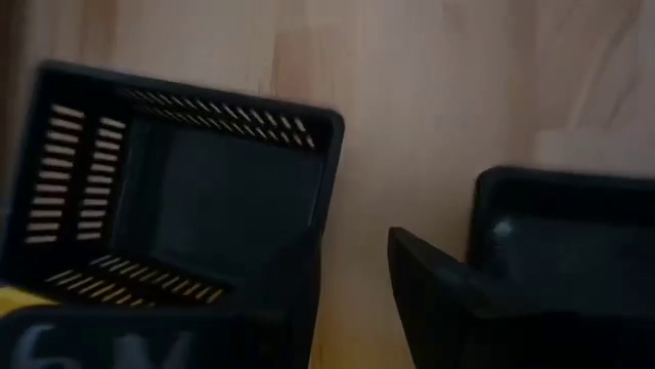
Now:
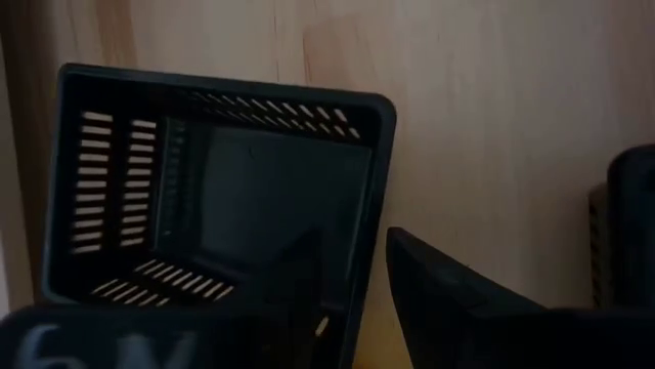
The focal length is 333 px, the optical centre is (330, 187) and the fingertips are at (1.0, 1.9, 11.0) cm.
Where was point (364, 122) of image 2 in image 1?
[319, 132]
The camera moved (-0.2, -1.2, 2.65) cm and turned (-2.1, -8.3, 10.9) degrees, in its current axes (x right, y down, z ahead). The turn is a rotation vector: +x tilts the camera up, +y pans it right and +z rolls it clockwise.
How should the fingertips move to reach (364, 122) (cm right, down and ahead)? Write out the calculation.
In image 1: (319, 132)
Lens distortion: small
Corrected for the turn = (319, 132) rotated by (2.1, 8.3, -10.9) degrees = (356, 118)
Shift in x = 356 − 364 = -8 px, too small to triangulate
Depth by eye ≈ 11.9 cm
Right of the camera = (x − centre x) × depth / focal length = (364 − 330) × 11.9 / 333 = 1.2 cm
Down from the camera = (y − centre y) × depth / focal length = (122 − 187) × 11.9 / 333 = -2.3 cm
Offset = (right, down, depth) − fingertips = (1.2, -2.3, 11.9) − (1.0, 1.9, 11.0) = (0.2, -4.2, 0.9) cm
If I closed now, would that point be between the fingertips? no
